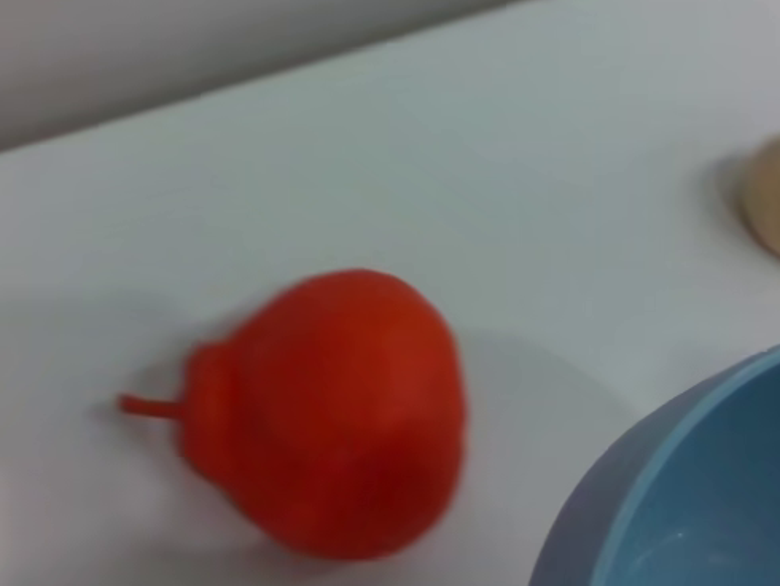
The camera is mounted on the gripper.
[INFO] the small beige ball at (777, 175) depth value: 0.377 m
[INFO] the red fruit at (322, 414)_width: 0.079 m
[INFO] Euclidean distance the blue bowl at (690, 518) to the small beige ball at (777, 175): 0.196 m
